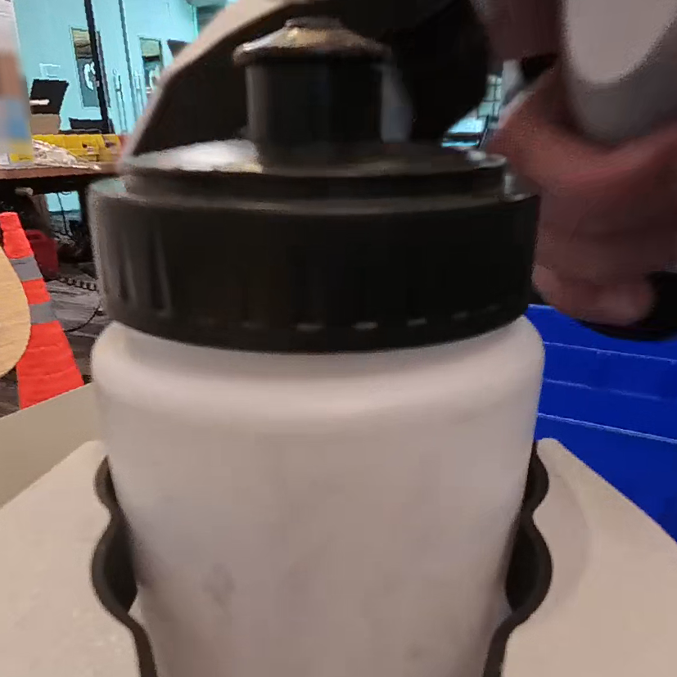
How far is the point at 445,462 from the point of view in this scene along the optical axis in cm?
8.4

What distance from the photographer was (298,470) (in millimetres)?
79

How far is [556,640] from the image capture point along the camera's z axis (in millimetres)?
74

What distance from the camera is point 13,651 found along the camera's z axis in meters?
0.072

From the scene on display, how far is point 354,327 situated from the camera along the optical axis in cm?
7.8
